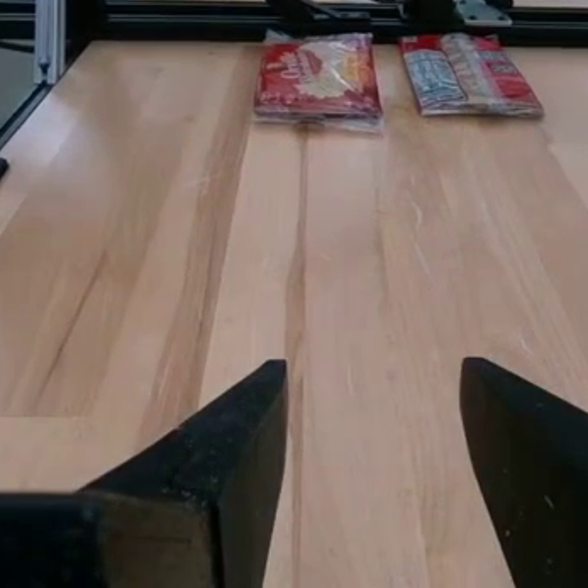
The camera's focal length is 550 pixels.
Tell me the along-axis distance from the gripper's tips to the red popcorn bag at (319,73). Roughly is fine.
16 inches more.

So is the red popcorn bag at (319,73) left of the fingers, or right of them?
Left, I think.

